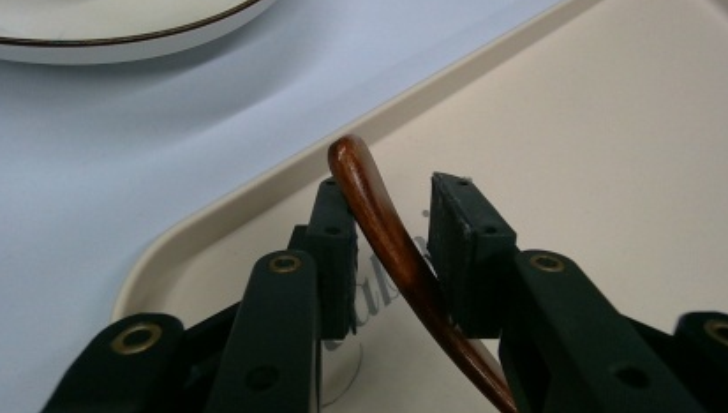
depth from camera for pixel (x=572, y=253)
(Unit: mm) Its depth is about 151 mm.
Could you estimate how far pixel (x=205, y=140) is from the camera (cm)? 13.6 cm.
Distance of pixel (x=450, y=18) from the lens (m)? It's roughly 0.187 m from the lens.
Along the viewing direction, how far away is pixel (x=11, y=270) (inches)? 4.3 in, roughly.
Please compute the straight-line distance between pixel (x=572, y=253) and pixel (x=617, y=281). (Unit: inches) approx 0.8 in
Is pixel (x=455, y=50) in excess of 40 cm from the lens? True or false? False.
